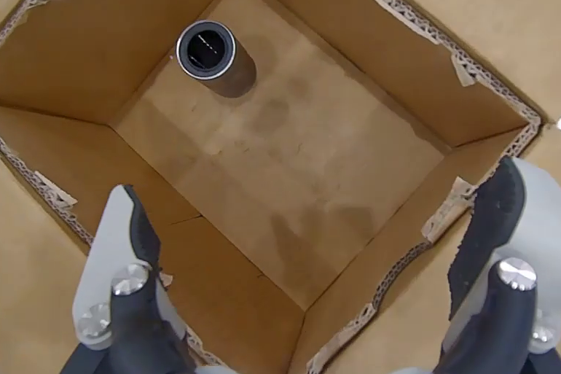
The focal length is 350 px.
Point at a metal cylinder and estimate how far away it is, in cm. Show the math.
Position in the image: (209, 52)
Edges: (188, 27), (242, 95)
Apparent size = √((242 − 188)² + (95 − 27)²) = 87 px
Physical size ≈ 7.7 cm
Distance from the camera = focal length × physical size ÷ apparent size = 350 × 7.7 ÷ 87 = 31.0 cm
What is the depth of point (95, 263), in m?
0.088
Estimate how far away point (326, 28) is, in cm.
31.9
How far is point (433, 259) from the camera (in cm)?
18.9
